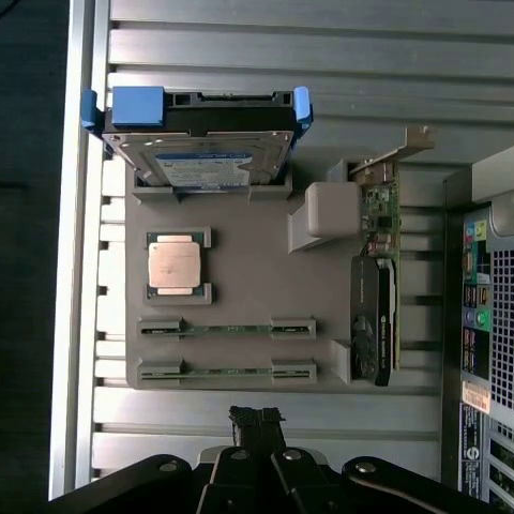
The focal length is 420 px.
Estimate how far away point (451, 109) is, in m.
0.38
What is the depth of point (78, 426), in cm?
36.7
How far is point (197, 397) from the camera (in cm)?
36.8
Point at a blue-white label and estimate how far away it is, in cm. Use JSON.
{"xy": [209, 170], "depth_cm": 28.8}
